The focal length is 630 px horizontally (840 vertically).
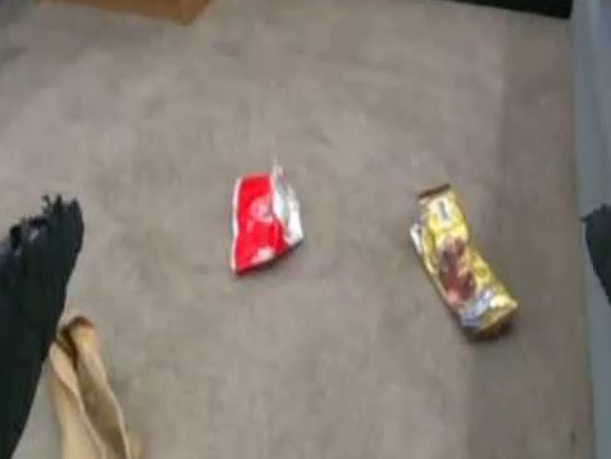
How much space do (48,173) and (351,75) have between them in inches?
23.44

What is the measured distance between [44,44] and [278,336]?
83.6 centimetres

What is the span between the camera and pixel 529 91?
1230 millimetres

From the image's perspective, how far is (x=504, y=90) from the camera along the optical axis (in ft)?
4.03

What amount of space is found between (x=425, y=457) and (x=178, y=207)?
47.1cm

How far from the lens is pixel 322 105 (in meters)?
1.16

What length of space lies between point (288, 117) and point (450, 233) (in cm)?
37.9

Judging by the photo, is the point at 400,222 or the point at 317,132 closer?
the point at 400,222

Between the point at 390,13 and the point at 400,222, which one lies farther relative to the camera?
the point at 390,13

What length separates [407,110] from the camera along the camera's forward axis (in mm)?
1160

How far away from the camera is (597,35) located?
81.9cm

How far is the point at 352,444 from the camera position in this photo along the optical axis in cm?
67.3

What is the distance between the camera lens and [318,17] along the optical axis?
4.708 feet

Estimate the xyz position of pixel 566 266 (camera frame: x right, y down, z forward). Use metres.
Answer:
(0.365, 0.038, 0.882)

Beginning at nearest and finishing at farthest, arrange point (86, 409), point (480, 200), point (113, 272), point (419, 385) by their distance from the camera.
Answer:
point (86, 409) → point (419, 385) → point (113, 272) → point (480, 200)

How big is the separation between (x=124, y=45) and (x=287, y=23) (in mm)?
361

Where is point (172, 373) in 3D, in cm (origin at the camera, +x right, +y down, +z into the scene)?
(-15.6, 12.6, 72.5)

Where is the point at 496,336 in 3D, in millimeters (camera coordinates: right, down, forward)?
(238, 100, 786)

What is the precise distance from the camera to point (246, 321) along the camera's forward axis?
0.79 m

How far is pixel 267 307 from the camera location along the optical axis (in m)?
0.81

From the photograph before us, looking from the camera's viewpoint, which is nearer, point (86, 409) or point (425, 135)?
point (86, 409)

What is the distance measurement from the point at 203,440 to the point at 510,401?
349 mm

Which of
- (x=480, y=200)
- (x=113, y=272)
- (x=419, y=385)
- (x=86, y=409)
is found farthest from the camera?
(x=480, y=200)
